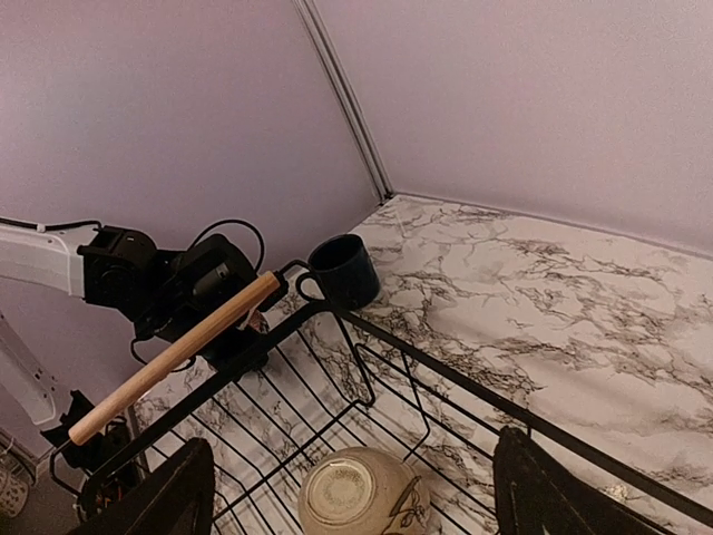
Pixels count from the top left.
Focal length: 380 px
Query: If the gripper's shell got scuffed by the handle at x=259, y=290, which side, left or right in the camera's view, would the scuff most likely be on? Answer in JSON.
Result: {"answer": "left"}
Query: Does `assert z(the handle at x=259, y=290) >= z(the mug at x=342, y=272)` pass, with z the distance along the camera's optical axis? Answer in JSON.
Result: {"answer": "no"}
Query: When rendering a z-buffer whose values increase with distance from the camera, which has the larger value, the mug at x=342, y=272 or the handle at x=259, y=290? Answer in JSON.
Result: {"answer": "the mug"}
